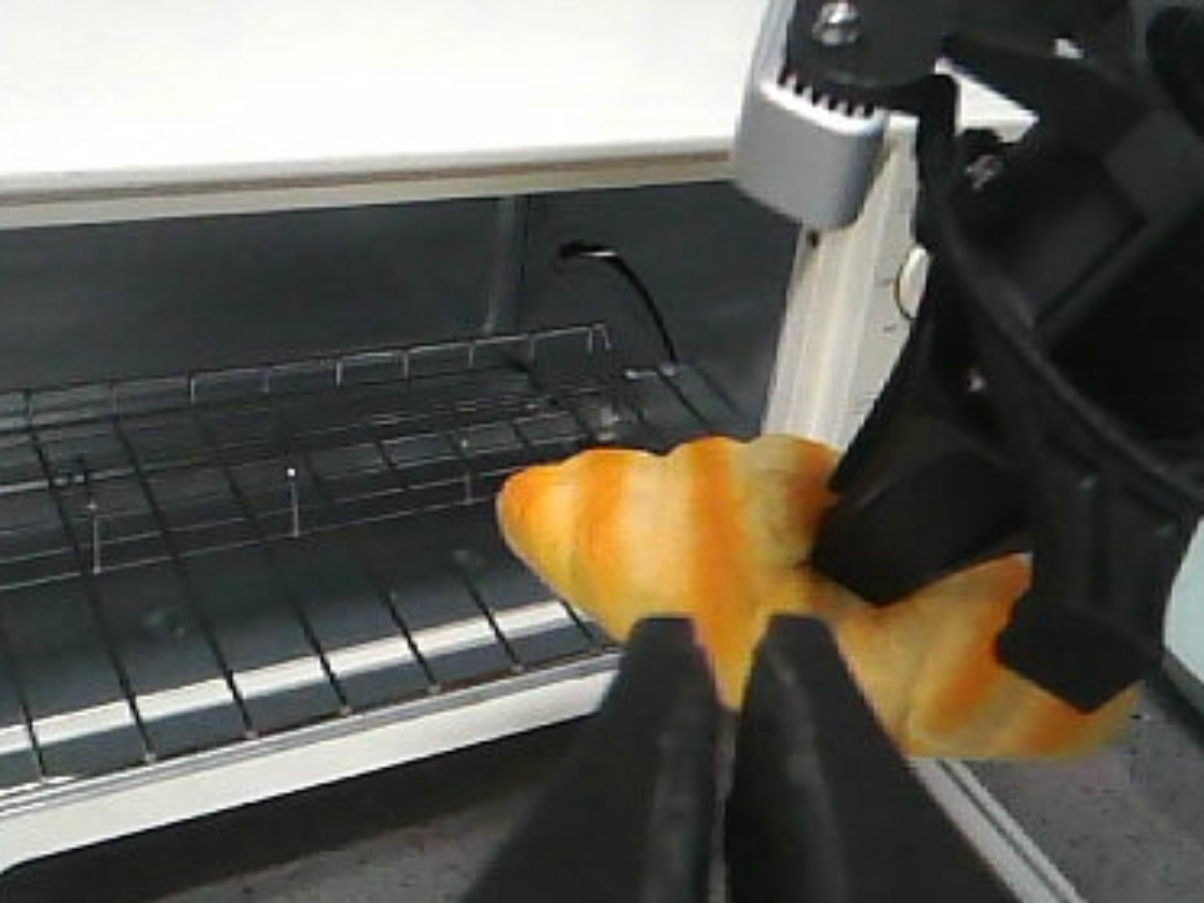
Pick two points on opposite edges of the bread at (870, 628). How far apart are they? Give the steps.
True size ≈ 13.3 cm
Edges: (572, 459), (1085, 750)
Size in pixels = √((1085 − 572)² + (750 − 459)²) = 590 px
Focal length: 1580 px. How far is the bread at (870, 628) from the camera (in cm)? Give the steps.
Depth = focal length × true size ÷ size in pixels = 1580 × 13.3 ÷ 590 = 35.6 cm
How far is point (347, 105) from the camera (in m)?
0.40
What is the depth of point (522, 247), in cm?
64.7
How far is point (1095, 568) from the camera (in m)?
0.25
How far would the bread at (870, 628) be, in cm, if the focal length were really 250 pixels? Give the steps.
Depth = focal length × true size ÷ size in pixels = 250 × 13.3 ÷ 590 = 5.6 cm
